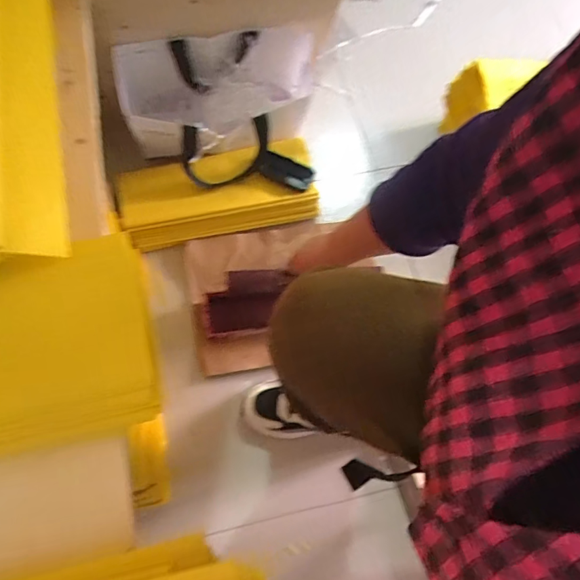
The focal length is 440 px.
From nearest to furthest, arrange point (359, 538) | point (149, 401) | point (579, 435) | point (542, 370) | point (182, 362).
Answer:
point (579, 435), point (542, 370), point (149, 401), point (359, 538), point (182, 362)

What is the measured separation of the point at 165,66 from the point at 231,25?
0.157 meters

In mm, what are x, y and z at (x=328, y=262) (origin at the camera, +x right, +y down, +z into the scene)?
(56, -42, 663)

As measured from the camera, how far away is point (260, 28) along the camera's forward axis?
0.744 metres

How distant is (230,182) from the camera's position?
81.9cm

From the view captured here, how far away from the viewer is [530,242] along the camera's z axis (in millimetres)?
213

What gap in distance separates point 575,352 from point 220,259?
2.333 ft

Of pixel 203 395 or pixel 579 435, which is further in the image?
pixel 203 395

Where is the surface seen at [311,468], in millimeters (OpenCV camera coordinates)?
(33, 299, 743)

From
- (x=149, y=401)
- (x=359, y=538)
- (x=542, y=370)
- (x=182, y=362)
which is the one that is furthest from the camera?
(x=182, y=362)

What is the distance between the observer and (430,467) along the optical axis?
23.7 centimetres

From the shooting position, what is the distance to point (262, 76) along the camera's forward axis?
2.752ft

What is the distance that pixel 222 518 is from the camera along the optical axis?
0.685 m

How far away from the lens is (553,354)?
197mm

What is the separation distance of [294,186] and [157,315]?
1.141 feet

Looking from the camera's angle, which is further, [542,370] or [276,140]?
[276,140]

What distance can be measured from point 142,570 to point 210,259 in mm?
610

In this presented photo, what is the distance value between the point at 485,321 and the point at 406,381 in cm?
17.8

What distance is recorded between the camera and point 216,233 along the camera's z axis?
2.781 feet

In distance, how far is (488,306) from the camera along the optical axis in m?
0.229

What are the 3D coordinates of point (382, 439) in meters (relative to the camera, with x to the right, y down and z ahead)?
(0.081, 0.133, 0.398)

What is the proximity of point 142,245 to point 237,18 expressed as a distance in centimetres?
41.7

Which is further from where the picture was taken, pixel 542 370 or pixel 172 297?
pixel 172 297
